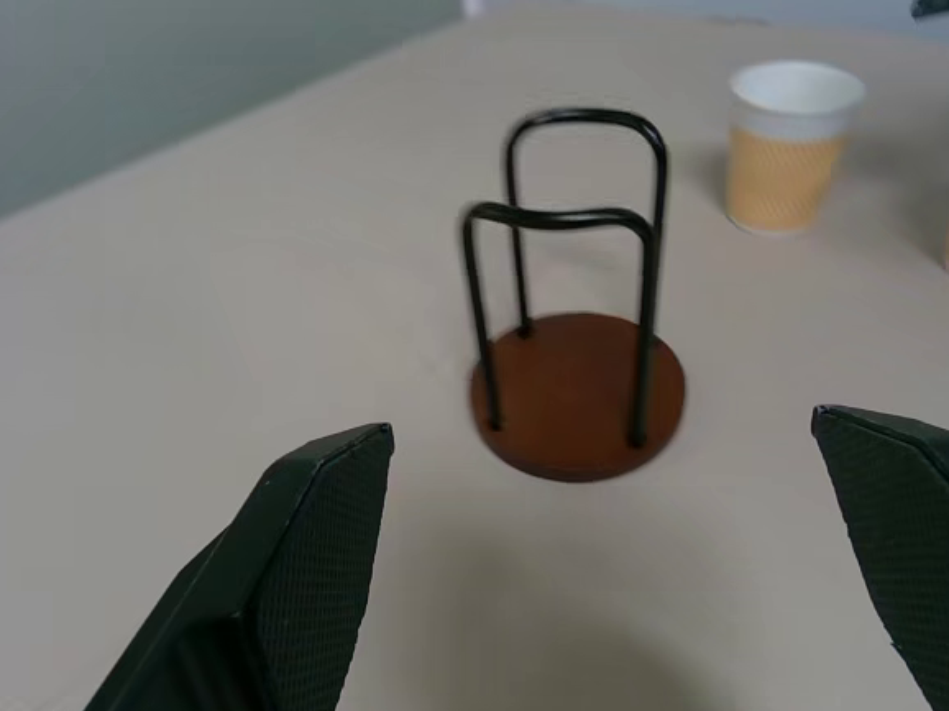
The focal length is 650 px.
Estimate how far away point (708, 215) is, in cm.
42.6
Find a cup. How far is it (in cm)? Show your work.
Location: (767, 133)
Endpoints: (792, 233), (798, 60)
Size in the image = √((798 - 792)² + (233 - 60)²) = 173 px
Physical size ≈ 10.2 cm
Depth = focal length · physical size / size in the image = 650 · 10.2 / 173 = 38.3 cm
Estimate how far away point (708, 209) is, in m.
0.432
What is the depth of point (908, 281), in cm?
36.6
